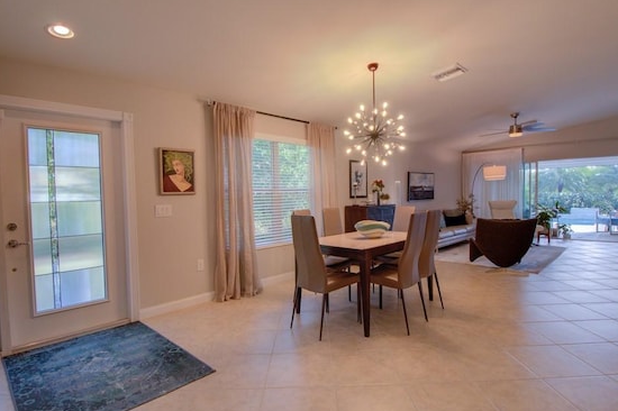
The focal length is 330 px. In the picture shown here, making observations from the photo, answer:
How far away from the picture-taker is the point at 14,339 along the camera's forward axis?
2.77 meters

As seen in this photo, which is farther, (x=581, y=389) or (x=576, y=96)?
(x=576, y=96)

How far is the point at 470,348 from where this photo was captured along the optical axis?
2.52 m

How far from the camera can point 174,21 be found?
2.46 metres

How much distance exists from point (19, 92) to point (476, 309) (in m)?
4.61

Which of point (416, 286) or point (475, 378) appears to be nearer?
point (475, 378)

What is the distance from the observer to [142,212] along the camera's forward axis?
3401mm

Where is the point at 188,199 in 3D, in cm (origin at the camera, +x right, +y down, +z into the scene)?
(-134, -7, 373)

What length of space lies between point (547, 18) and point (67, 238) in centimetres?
469

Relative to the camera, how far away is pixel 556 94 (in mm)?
5025

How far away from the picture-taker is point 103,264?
325 cm

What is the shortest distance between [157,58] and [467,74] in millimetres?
3387

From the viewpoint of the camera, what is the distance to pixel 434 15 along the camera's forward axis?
8.64 feet

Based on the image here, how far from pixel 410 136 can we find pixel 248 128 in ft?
13.0

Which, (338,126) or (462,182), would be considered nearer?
(338,126)

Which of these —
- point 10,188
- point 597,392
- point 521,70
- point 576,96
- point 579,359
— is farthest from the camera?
point 576,96

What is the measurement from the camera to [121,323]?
10.7 ft

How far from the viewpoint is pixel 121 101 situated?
327 centimetres

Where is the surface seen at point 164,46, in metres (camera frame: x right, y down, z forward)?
(-1.17, -1.29, 2.76)

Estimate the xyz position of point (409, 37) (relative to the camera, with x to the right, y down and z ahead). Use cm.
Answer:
(90, -149, 295)

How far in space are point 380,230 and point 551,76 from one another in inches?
125

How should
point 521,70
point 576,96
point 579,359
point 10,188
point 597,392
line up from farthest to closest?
point 576,96
point 521,70
point 10,188
point 579,359
point 597,392

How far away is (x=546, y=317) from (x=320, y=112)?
3635 mm
